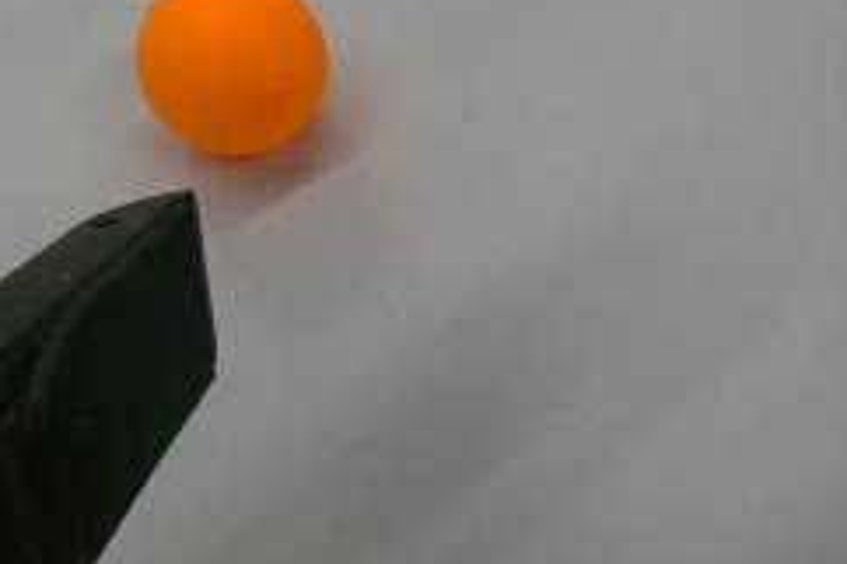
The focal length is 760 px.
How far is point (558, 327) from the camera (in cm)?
16.6
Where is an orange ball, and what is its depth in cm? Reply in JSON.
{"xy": [232, 54], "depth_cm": 15.4}
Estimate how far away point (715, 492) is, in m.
0.151
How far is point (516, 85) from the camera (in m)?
0.197
